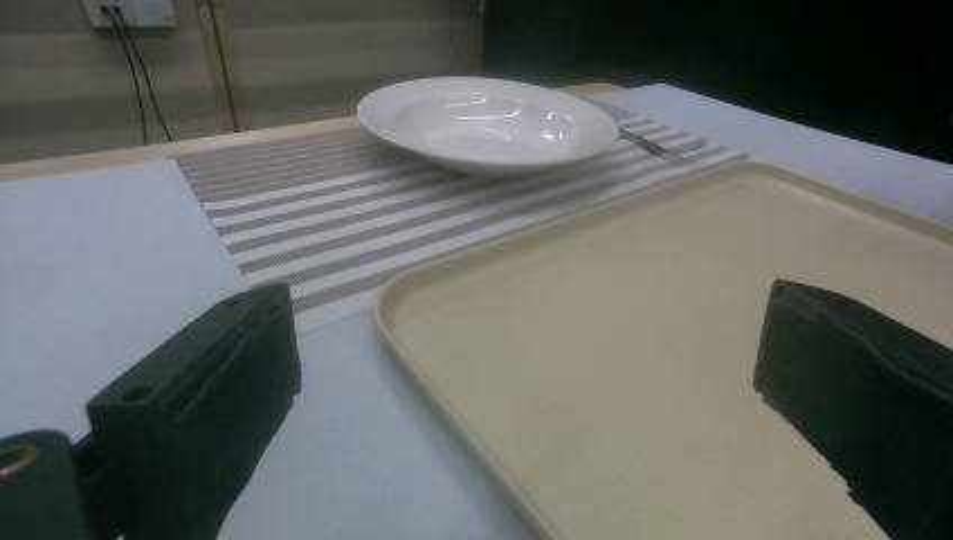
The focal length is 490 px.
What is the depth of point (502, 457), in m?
0.174
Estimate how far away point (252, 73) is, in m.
1.350
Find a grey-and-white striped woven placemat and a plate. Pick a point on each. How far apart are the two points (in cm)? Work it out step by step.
Grey-and-white striped woven placemat: pixel (331, 210), depth ≈ 31.9 cm
Plate: pixel (491, 127), depth ≈ 45.3 cm
Gap in the image plane ≈ 14.4 cm
Depth gap = 45.3 − 31.9 = 13.4 cm
Distance = √(gap in the image plane² + depth gap²) = √(14.4² + 13.4²) = 19.7 cm
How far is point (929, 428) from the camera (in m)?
0.060
